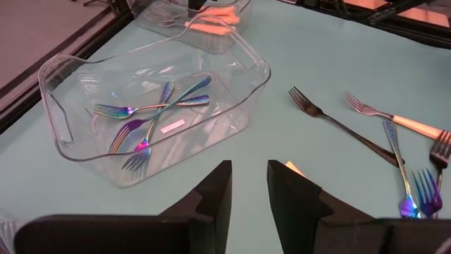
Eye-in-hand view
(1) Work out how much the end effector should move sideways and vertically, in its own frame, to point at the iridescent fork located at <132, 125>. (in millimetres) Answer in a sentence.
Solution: In the gripper frame, pointing the fingers straight at the iridescent fork located at <132, 125> calls for a shift of 159 mm left and 60 mm down.
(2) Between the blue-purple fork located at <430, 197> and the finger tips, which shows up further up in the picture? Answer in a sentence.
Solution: The finger tips are further up in the picture.
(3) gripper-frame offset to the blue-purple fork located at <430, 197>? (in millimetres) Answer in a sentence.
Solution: In the end effector's own frame, reaching the blue-purple fork located at <430, 197> takes a move of 271 mm right, 141 mm down and 167 mm forward.
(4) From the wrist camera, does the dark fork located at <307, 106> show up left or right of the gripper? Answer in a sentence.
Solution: Relative to the gripper, the dark fork located at <307, 106> is on the right.
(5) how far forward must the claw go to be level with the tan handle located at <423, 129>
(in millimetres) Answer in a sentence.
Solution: For the fingertips to be even with the tan handle located at <423, 129>, the arm must advance 254 mm.
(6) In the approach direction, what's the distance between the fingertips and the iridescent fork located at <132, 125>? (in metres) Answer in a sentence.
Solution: Counting only the direction the gripper points, the iridescent fork located at <132, 125> is ahead of the jaw tips by 0.236 m.
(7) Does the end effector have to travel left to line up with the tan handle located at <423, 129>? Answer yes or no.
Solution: no
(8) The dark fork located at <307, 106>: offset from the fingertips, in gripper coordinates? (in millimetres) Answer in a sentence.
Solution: Measured from the fingertips in the tool frame, the dark fork located at <307, 106> lies 127 mm right, 43 mm down and 288 mm forward.
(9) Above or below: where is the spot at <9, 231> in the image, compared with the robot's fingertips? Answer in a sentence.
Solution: The spot at <9, 231> appears below the robot's fingertips in the image.
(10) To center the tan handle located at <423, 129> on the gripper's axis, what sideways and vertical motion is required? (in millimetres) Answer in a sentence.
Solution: The in-plane displacement from the gripper axis to the tan handle located at <423, 129> amounts to 313 mm right and 72 mm down.
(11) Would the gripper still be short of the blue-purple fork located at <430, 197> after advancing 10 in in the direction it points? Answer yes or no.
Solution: no
